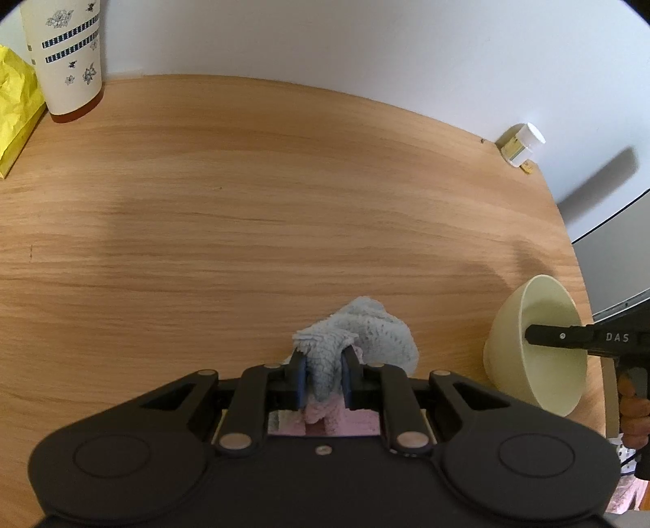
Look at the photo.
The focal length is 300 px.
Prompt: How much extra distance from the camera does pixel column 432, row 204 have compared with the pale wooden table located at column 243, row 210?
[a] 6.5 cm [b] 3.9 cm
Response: a

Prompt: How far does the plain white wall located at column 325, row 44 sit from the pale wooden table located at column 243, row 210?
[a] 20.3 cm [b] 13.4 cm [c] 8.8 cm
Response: a

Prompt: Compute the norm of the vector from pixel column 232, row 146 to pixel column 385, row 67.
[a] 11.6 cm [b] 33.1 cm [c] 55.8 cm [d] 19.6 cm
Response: d

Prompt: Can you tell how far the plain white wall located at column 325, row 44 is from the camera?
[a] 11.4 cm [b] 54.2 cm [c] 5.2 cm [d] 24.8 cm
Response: d

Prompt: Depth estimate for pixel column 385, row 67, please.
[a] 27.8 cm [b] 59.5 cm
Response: a

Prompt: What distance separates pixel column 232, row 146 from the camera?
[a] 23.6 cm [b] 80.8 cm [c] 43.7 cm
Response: a

